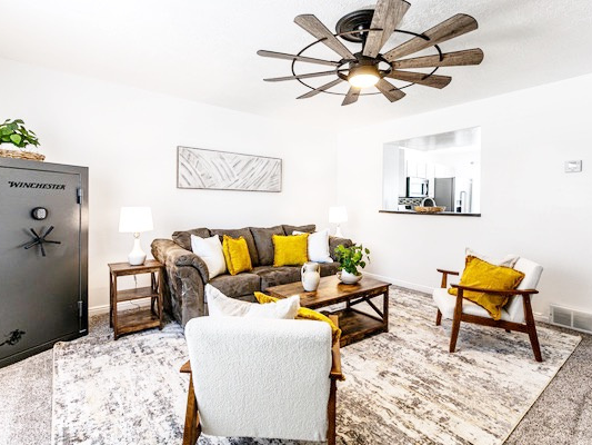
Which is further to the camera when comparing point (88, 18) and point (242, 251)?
point (242, 251)

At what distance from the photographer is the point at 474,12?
2.12 metres

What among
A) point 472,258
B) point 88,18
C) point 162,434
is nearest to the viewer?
point 162,434

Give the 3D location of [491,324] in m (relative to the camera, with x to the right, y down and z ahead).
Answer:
(1.57, 0.82, 2.56)

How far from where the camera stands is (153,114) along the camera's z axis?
3884mm

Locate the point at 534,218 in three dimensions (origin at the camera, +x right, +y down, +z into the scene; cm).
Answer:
(261, -4, 346)

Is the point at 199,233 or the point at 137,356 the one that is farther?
the point at 199,233

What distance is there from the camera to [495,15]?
2.14 meters

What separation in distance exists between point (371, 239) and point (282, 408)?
411cm

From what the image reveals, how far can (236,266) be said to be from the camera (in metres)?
3.54

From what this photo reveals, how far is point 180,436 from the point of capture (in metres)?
1.73

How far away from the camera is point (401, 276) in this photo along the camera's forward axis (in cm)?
481

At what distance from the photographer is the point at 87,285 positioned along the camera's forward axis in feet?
10.00

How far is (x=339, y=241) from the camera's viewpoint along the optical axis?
4465 mm

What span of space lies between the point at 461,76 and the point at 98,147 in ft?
12.5

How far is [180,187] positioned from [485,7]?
3471 millimetres

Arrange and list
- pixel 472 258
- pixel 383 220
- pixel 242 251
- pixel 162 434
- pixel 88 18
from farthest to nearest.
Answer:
1. pixel 383 220
2. pixel 242 251
3. pixel 472 258
4. pixel 88 18
5. pixel 162 434

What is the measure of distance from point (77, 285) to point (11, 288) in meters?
0.47

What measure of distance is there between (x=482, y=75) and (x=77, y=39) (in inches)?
141

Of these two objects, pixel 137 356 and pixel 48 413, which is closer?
pixel 48 413

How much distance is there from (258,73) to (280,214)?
89.8 inches

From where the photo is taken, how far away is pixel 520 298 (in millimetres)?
2499

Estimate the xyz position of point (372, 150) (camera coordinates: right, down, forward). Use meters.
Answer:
(1.23, -1.15, 5.17)
